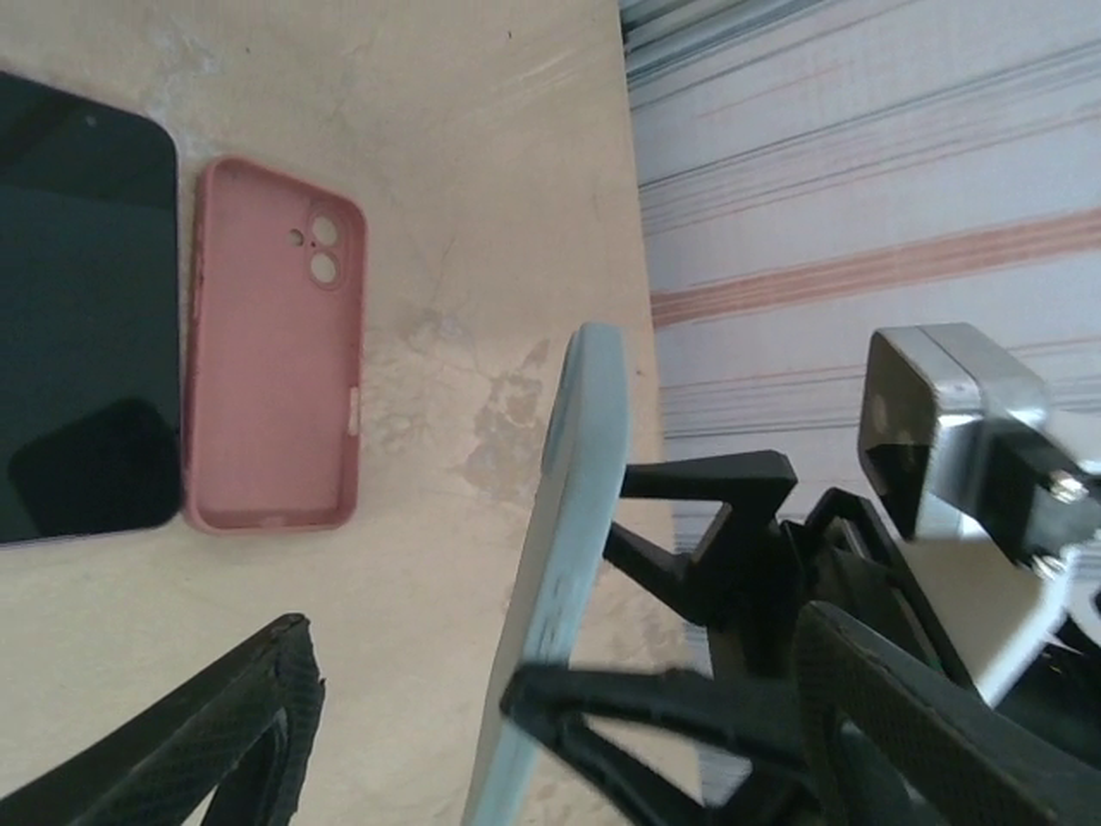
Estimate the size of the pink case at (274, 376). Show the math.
True span ≈ 15.1 cm
Edges: (268, 531), (283, 175)
Apparent span = √((283 − 268)² + (531 − 175)²) = 356 px
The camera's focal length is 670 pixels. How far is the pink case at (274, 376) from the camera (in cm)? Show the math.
Distance from the camera = focal length × true span / apparent span = 670 × 15.1 / 356 = 28.4 cm
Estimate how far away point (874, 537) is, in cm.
19.8
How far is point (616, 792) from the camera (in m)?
0.152
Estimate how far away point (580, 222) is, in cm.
48.3
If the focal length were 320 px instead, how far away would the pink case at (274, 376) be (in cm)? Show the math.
Distance from the camera = focal length × true span / apparent span = 320 × 15.1 / 356 = 13.6 cm
